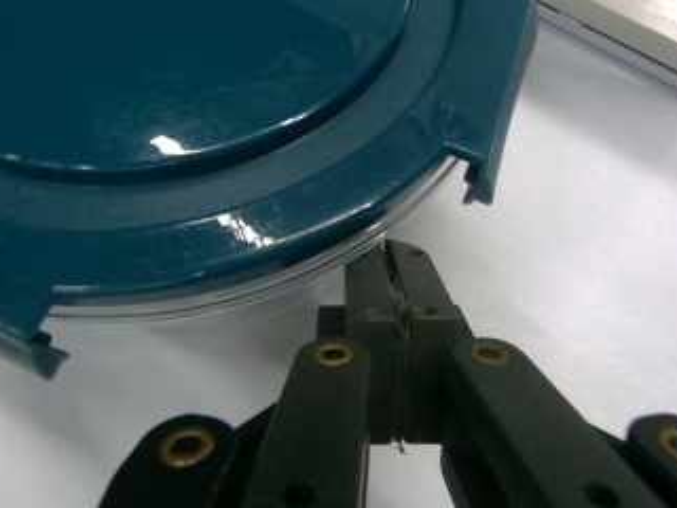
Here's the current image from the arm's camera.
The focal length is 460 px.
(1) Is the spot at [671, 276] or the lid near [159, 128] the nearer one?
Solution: The lid near [159, 128].
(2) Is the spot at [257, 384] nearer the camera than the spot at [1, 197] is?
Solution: No.
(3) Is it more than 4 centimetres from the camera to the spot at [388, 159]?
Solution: Yes.
